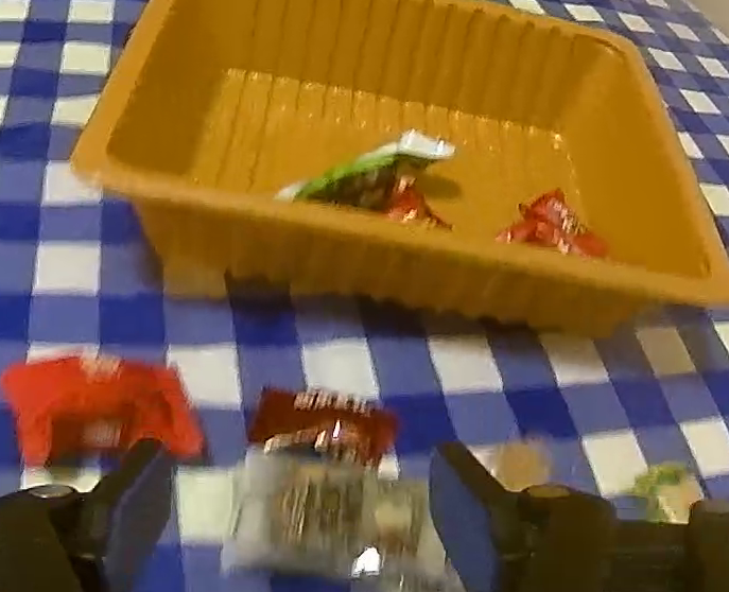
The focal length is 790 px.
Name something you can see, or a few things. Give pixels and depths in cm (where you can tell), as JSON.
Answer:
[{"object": "bright red packet", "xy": [100, 407], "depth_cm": 26.0}, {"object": "green-and-white packet", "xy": [362, 172], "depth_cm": 36.1}, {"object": "dark red packet", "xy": [323, 427], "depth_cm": 29.2}, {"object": "orange tray", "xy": [132, 124], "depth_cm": 31.3}, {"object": "clear-wrapped snack", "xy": [335, 522]}]

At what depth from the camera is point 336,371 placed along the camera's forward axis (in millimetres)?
322

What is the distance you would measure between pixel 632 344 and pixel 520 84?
0.176 metres

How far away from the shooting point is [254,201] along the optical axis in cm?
28.5

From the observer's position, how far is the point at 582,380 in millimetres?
348

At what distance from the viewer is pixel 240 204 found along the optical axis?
0.282 metres

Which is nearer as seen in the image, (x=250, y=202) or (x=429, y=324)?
(x=250, y=202)

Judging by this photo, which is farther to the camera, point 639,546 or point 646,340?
point 646,340

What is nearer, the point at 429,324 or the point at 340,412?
the point at 340,412

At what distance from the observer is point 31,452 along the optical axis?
0.250 meters

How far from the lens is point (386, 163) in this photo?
37.2 cm

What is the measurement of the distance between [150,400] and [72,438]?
3.1cm

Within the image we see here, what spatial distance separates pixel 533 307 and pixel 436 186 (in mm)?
100

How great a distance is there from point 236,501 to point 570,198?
271 millimetres

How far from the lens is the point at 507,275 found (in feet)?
1.050

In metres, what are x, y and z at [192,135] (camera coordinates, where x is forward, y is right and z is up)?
(0.395, -0.088, 0.083)

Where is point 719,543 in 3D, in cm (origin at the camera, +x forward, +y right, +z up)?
(8.4, 4.3, -2.9)

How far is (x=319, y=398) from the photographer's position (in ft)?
0.995
